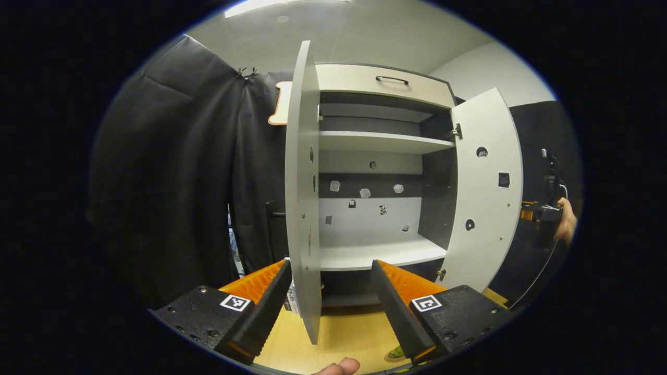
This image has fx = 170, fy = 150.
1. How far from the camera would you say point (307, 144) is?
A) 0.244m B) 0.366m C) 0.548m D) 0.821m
A
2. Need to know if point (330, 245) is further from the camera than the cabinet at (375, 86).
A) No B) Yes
B
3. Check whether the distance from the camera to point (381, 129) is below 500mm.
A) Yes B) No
B
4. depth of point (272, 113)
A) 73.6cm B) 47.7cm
A
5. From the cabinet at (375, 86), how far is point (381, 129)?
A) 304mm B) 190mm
A
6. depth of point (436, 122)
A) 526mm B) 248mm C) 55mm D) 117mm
A
